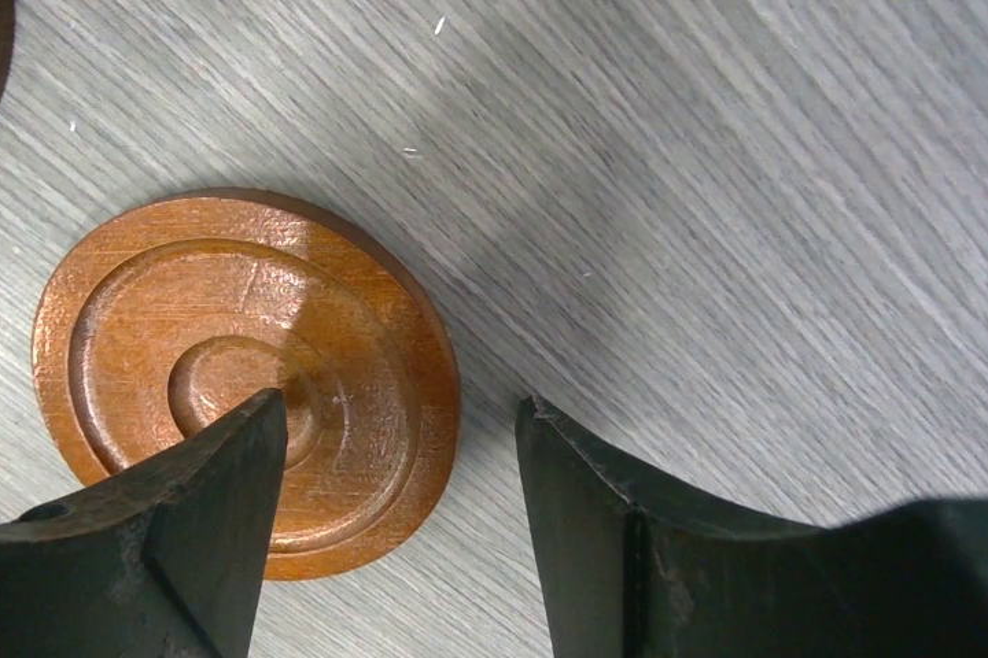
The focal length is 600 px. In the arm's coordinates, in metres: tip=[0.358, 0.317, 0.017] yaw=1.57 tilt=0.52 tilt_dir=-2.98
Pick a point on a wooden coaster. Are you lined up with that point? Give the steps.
Wooden coaster: pixel (227, 295)
Going straight down, the gripper lands at: (399, 408)
Offset right in the image: about -0.040 m
Offset up in the image: about 0.030 m
Image right, in the arm's axes = (cos(yaw), sin(yaw)) = (cos(1.57), sin(1.57)) = (0.001, 1.000)
Image up, in the arm's axes = (-sin(yaw), cos(yaw)) = (-1.000, 0.001)
Move = offset right * image right + offset up * image up = -0.040 * (0.001, 1.000) + 0.030 * (-1.000, 0.001) = (-0.030, -0.040) m
New position = tip + move = (0.358, 0.317) + (-0.030, -0.040) = (0.328, 0.277) m
Distance to move = sqrt((-0.030)^2 + (-0.040)^2) = 0.050 m
Lined up (within 0.02 m)? 0.050 >= 0.02, so no
